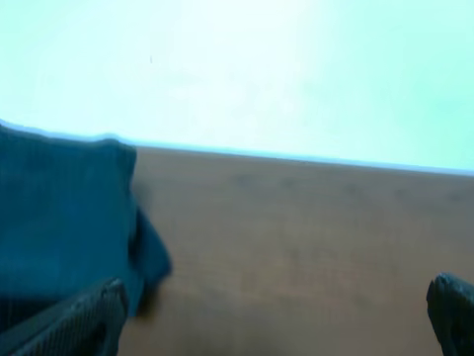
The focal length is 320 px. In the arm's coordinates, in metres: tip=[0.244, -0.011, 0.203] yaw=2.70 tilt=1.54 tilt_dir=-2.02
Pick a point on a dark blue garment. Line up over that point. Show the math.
Dark blue garment: at (57, 232)
Where the gripper would land: below the picture
Offset right in the picture ≈ -0.166 m
Offset up in the picture ≈ 0.138 m
Picture right, in the arm's axes = (cos(yaw), sin(yaw)) = (cos(2.70), sin(2.70)) = (-0.904, 0.427)
Picture up, in the arm's axes = (-sin(yaw), cos(yaw)) = (-0.427, -0.904)
Move = offset right * picture right + offset up * picture up = -0.166 * (-0.904, 0.427) + 0.138 * (-0.427, -0.904) = (0.091, -0.196) m
New position = tip + move = (0.244, -0.011) + (0.091, -0.196) = (0.335, -0.207) m
Length of the move = sqrt(0.091^2 + (-0.196)^2) = 0.216 m
Lined up before the move (within 0.02 m)? 0.216 >= 0.02, so no
